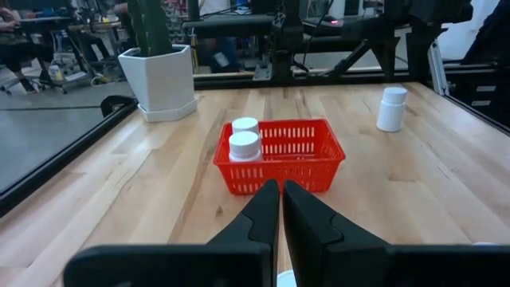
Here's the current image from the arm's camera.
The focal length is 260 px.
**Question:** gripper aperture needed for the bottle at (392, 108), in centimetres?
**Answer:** Roughly 4.3 centimetres

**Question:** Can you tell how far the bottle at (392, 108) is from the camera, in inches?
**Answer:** Roughly 17.6 inches

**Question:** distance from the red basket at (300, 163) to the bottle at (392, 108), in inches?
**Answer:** Roughly 10.0 inches

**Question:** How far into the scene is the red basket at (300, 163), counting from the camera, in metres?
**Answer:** Roughly 0.296 metres

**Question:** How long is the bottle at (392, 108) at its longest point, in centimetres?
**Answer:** Roughly 7.7 centimetres

